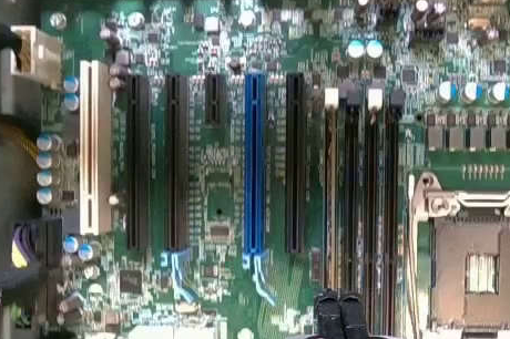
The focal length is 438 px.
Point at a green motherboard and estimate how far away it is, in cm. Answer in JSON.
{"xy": [217, 194], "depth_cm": 22.8}
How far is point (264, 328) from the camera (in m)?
0.228
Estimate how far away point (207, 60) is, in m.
0.227
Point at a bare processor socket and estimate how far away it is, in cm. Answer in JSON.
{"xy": [482, 260], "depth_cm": 22.1}
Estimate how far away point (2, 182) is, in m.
0.211
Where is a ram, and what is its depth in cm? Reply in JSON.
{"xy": [329, 194], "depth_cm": 22.3}
